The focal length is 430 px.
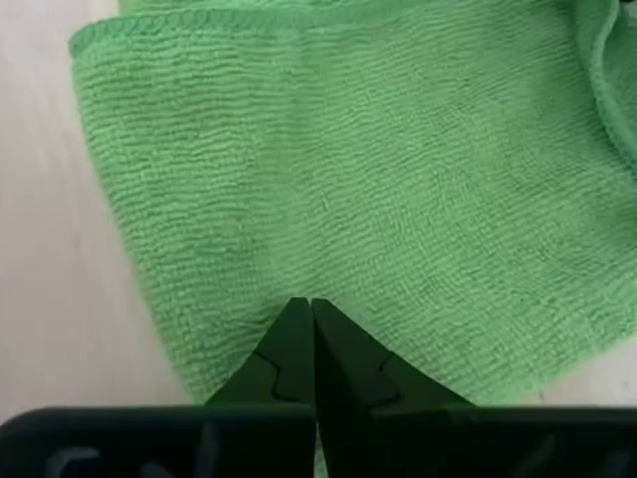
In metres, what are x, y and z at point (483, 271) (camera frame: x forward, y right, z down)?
(0.126, 0.046, 0.009)

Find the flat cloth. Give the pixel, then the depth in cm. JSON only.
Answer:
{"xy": [312, 239], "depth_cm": 12.0}

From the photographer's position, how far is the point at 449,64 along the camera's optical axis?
0.144 m

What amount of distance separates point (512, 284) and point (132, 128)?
0.116 metres

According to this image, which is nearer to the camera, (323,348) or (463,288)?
(323,348)

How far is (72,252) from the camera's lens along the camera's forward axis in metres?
0.115

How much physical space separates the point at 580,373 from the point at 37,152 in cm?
17.2

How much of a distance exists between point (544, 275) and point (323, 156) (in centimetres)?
7.2

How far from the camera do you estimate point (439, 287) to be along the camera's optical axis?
0.403 feet

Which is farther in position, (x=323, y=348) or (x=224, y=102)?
(x=224, y=102)

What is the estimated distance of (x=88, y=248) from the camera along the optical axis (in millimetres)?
115

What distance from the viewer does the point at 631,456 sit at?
0.129 ft

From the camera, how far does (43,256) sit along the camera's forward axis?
0.114m

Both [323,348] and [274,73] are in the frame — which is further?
[274,73]

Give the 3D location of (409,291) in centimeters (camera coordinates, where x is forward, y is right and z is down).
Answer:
(12.1, 2.5, 1.4)

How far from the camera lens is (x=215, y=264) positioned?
111mm

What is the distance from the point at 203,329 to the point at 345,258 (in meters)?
0.043

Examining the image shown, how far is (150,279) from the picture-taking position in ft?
0.354
